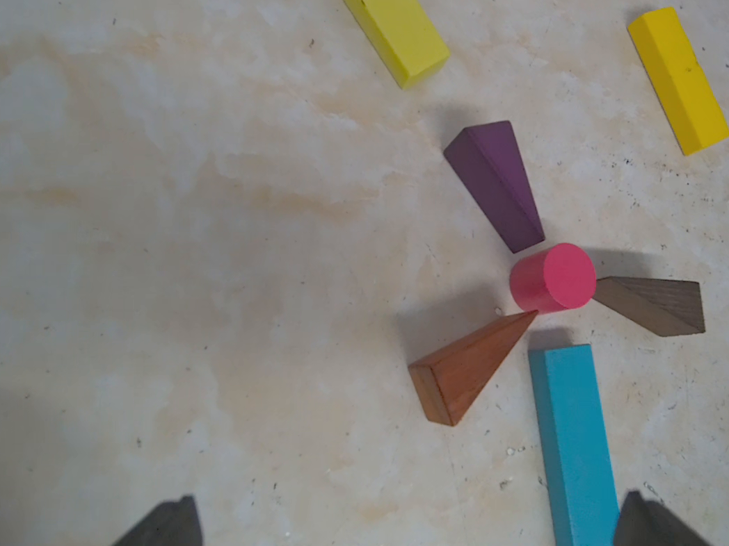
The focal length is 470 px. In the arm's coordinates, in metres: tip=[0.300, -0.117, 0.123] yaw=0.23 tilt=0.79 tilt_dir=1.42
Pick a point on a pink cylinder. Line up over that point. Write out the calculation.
Pink cylinder: at (553, 280)
Going straight down, the gripper lands at: (304, 445)
Offset right in the picture ≈ 0.108 m
Offset up in the picture ≈ 0.067 m
Picture right, in the arm's axes = (cos(yaw), sin(yaw)) = (cos(0.23), sin(0.23)) = (0.974, 0.228)
Picture up, in the arm's axes = (-sin(yaw), cos(yaw)) = (-0.228, 0.974)
Move = offset right × picture right + offset up × picture up = 0.108 × (0.974, 0.228) + 0.067 × (-0.228, 0.974) = (0.090, 0.090) m
Target = tip + move = (0.300, -0.117) + (0.090, 0.090) = (0.390, -0.027) m
Distance to move = √(0.090² + 0.090²) = 0.127 m
Lined up already (within 0.02 m)? 0.127 ≥ 0.02, so no
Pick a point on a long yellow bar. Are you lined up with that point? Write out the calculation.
Long yellow bar: at (659, 37)
Going straight down, the gripper lands at: (304, 445)
Offset right in the picture ≈ 0.211 m
Offset up in the picture ≈ 0.223 m
Picture right, in the arm's axes = (cos(yaw), sin(yaw)) = (cos(0.23), sin(0.23)) = (0.974, 0.228)
Picture up, in the arm's axes = (-sin(yaw), cos(yaw)) = (-0.228, 0.974)
Move = offset right × picture right + offset up × picture up = 0.211 × (0.974, 0.228) + 0.223 × (-0.228, 0.974) = (0.155, 0.265) m
Target = tip + move = (0.300, -0.117) + (0.155, 0.265) = (0.455, 0.148) m
Distance to move = √(0.155² + 0.265²) = 0.307 m
Lined up (within 0.02 m)? 0.307 ≥ 0.02, so no
